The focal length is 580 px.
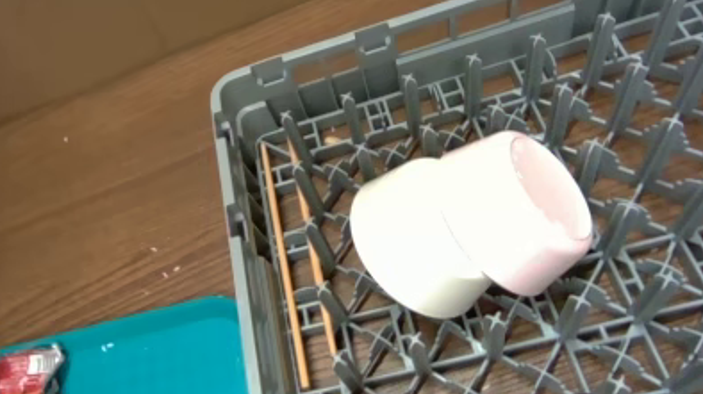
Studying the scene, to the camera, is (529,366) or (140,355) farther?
(140,355)

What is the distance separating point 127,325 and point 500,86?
0.415 m

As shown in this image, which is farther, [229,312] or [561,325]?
[229,312]

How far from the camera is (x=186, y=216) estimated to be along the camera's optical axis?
0.572m

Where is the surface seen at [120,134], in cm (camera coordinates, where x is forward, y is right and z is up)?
(64.3, -26.7, 7.3)

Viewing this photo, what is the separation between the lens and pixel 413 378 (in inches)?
17.62

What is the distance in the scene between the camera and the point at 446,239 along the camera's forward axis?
390 millimetres

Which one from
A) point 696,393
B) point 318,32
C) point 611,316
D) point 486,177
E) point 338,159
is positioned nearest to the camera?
point 486,177

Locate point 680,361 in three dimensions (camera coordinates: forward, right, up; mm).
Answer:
(427, 226, -114)

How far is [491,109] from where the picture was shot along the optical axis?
1.734ft

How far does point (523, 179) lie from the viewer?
1.260 ft

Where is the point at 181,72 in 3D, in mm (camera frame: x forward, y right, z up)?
(672, -203, 149)

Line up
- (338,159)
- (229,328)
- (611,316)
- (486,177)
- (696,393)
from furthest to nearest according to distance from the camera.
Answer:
1. (338,159)
2. (229,328)
3. (611,316)
4. (696,393)
5. (486,177)

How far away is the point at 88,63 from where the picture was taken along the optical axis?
0.659 metres

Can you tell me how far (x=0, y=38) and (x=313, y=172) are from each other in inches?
15.04

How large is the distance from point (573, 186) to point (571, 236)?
1.83 inches

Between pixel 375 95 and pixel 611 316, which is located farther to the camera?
pixel 375 95

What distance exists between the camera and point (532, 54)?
0.515 metres

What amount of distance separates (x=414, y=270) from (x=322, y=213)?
151mm

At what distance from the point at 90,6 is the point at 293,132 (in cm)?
28.3

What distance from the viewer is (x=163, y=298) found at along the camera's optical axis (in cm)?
53.1

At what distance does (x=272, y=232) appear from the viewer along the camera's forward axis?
51.8 centimetres

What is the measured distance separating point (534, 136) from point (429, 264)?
197mm
